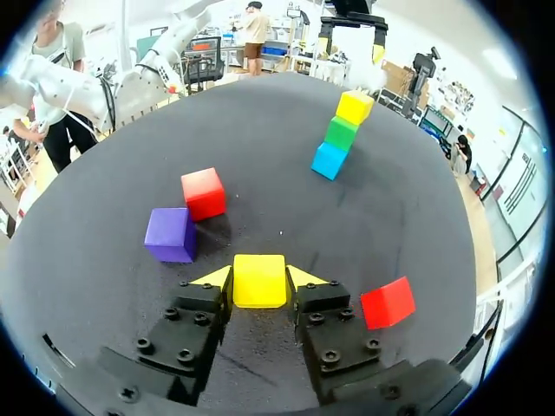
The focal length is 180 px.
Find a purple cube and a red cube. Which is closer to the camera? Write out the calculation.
Purple cube: at (170, 240), depth ≈ 10.5 cm
Red cube: at (203, 188), depth ≈ 13.6 cm
Compare the depths: 10.5 < 13.6
Answer: purple cube
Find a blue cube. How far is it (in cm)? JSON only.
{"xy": [330, 158], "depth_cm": 18.6}
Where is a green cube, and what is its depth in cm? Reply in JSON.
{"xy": [342, 132], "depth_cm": 17.7}
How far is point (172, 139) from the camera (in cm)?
22.8
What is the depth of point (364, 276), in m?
0.131
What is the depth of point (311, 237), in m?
0.152
